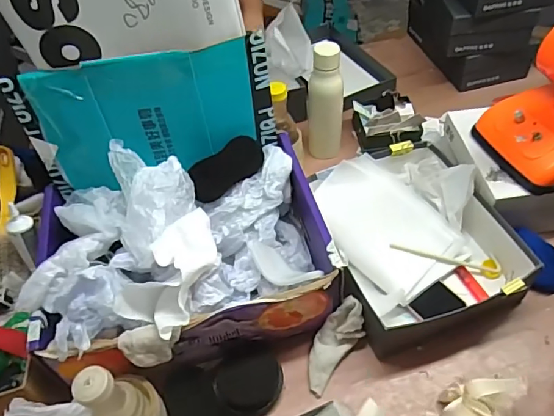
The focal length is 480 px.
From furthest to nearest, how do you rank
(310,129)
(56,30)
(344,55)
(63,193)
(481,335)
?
1. (344,55)
2. (310,129)
3. (63,193)
4. (481,335)
5. (56,30)

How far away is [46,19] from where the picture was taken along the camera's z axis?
0.60 metres

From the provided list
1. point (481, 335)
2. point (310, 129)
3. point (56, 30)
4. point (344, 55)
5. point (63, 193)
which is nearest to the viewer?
point (56, 30)

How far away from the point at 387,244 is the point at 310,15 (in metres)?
1.87

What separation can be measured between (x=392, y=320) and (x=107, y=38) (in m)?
0.57

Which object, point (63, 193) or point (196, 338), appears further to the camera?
point (63, 193)

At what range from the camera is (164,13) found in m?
0.62

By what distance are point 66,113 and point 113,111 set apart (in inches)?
2.60

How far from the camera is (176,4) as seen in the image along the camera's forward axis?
0.61 metres

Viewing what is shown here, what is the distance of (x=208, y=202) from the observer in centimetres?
74.9

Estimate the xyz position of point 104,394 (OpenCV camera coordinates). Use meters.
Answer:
(-0.184, 0.199, 0.528)

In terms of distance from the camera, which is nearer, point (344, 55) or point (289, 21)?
point (289, 21)

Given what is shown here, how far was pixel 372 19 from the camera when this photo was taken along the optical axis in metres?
2.51

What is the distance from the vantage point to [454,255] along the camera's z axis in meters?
0.76

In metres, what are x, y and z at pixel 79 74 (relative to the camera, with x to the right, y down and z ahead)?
(-0.266, -0.180, 0.656)

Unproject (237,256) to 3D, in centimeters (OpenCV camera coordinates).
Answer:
(-6.2, 7.6, 76.1)

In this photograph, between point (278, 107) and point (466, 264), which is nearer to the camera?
point (466, 264)

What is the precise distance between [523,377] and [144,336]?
1.687 feet

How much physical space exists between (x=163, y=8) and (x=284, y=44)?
433 mm

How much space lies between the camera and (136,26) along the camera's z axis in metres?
0.63

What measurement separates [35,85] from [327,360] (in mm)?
556

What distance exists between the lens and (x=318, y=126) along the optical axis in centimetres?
94.1

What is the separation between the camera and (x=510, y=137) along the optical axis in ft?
2.47
